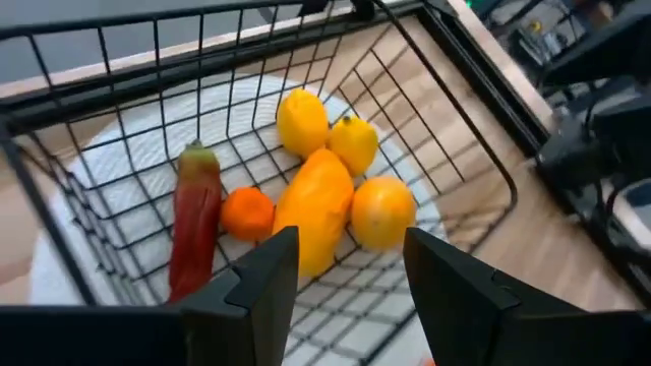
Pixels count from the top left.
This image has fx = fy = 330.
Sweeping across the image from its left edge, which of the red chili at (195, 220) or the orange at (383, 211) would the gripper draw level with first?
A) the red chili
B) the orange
A
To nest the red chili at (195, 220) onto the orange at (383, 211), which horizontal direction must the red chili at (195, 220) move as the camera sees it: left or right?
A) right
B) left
A
